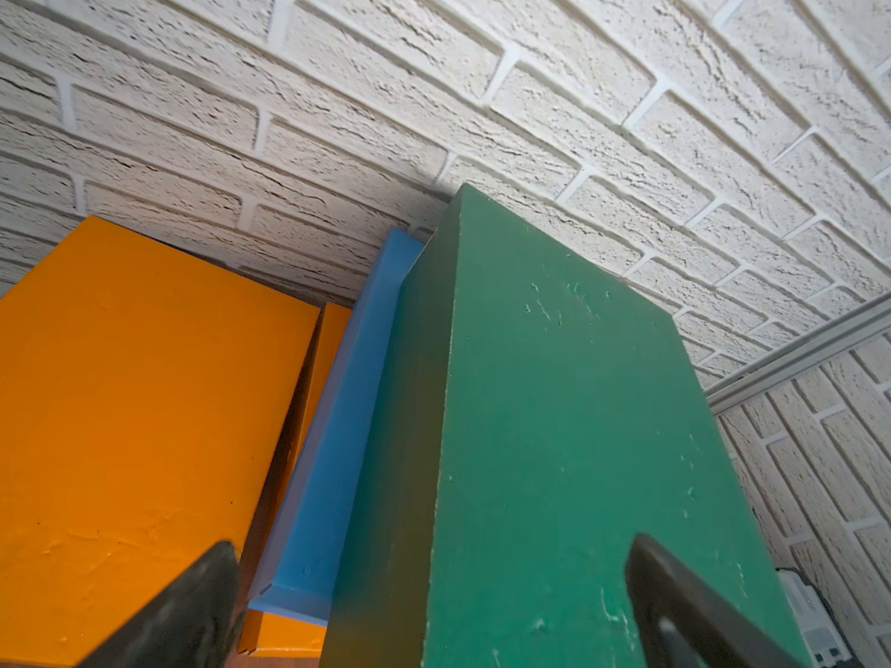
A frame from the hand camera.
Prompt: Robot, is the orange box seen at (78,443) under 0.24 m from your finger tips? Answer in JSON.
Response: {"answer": false}

